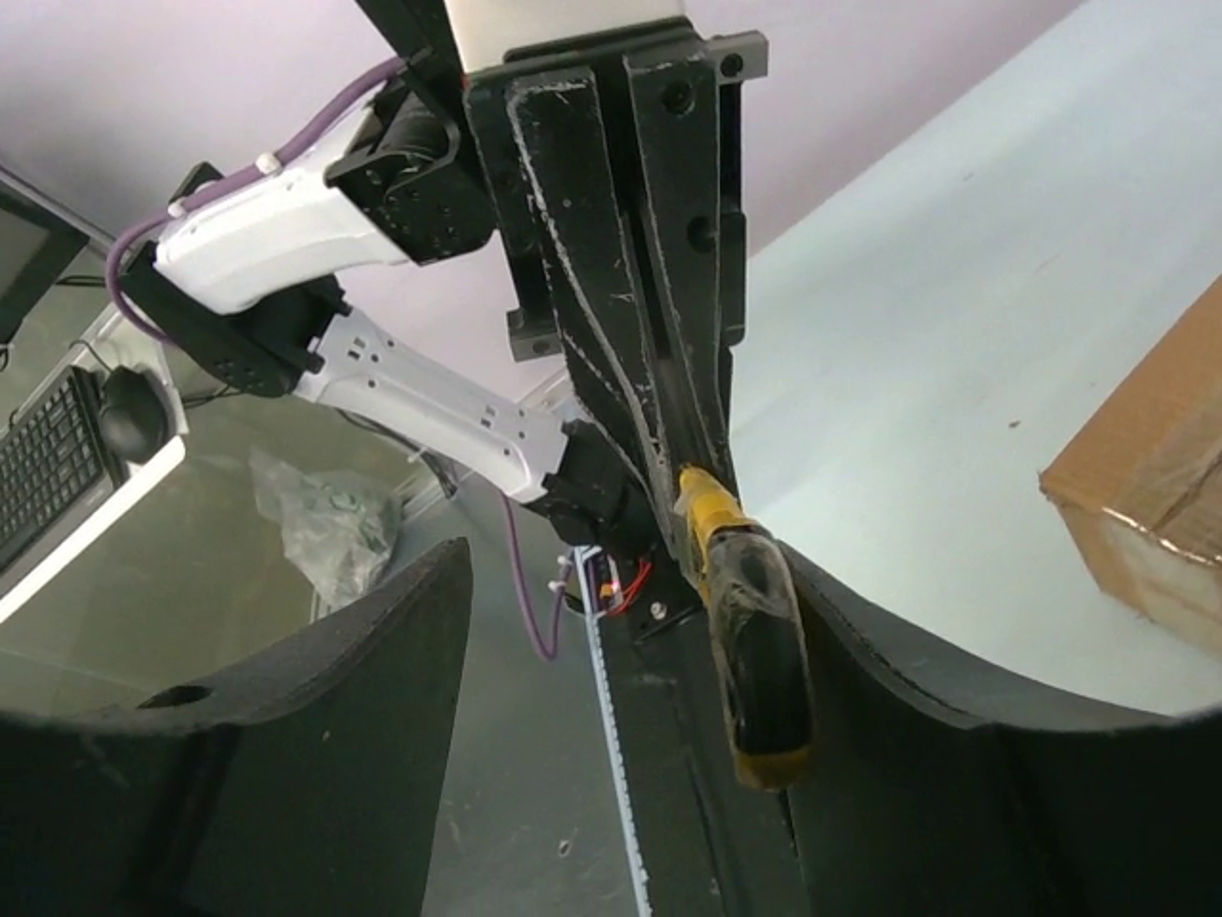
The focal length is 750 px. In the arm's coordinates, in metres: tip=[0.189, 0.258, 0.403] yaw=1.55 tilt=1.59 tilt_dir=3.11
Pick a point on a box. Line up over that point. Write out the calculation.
Box: pixel (1135, 486)
Spot straight below the gripper: (1045, 864)
Gap right in the image: about 0.110 m
Gap up in the image: about 0.114 m
Image right, in the arm's axes = (cos(yaw), sin(yaw)) = (cos(1.55), sin(1.55)) = (0.021, 1.000)
Image up, in the arm's axes = (-sin(yaw), cos(yaw)) = (-1.000, 0.021)
Move = gap right * image right + gap up * image up = 0.110 * (0.021, 1.000) + 0.114 * (-1.000, 0.021) = (-0.112, 0.112) m
Target = tip + move = (0.189, 0.258) + (-0.112, 0.112) = (0.077, 0.370) m
Distance to move = sqrt((-0.112)^2 + 0.112^2) = 0.158 m
Lined up to begin with (within 0.02 m)? 0.158 >= 0.02, so no
